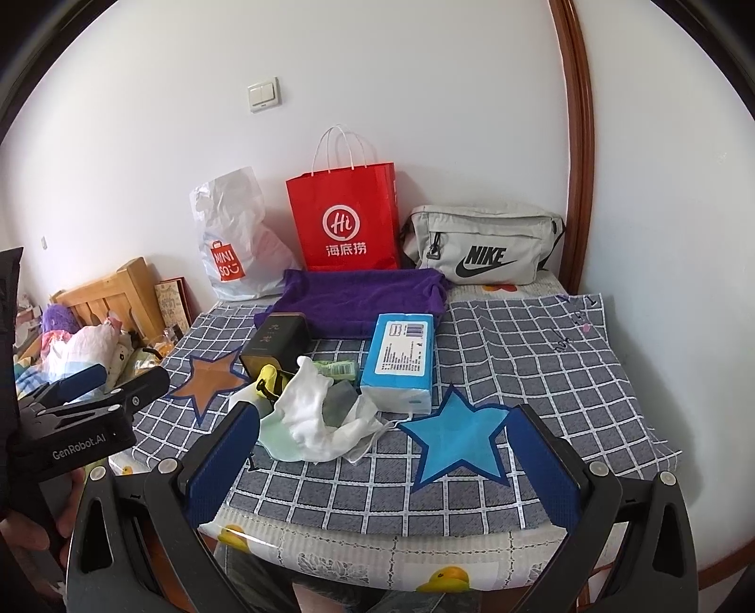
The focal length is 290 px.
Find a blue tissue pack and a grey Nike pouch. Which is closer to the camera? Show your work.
Blue tissue pack: pixel (397, 377), depth ≈ 36.9 cm
Grey Nike pouch: pixel (475, 245), depth ≈ 60.6 cm
Comparison: 36.9 < 60.6
Closer to the camera: blue tissue pack
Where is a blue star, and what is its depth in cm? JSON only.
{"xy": [457, 435], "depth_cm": 34.2}
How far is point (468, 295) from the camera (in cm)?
62.3
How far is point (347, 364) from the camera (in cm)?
41.0
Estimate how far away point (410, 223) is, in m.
0.691
